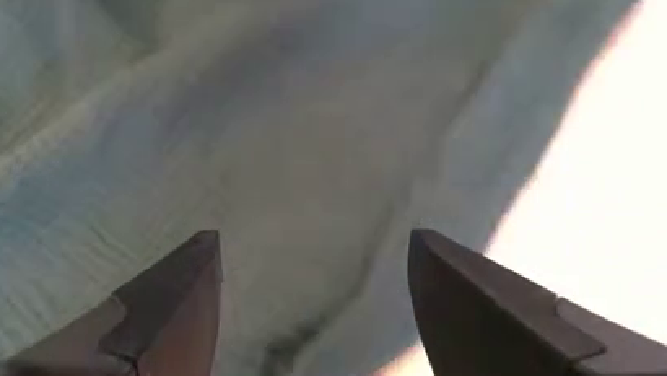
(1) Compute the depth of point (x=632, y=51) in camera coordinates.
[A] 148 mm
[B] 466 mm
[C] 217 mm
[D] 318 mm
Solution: C
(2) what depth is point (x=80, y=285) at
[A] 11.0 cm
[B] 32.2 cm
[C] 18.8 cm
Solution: C
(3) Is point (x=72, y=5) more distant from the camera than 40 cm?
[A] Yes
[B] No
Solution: B
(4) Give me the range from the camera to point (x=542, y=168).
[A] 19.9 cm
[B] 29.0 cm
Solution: A
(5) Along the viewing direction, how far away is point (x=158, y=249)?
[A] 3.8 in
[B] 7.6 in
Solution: B
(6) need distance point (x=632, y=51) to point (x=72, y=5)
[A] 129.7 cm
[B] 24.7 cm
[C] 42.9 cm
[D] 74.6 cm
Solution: B
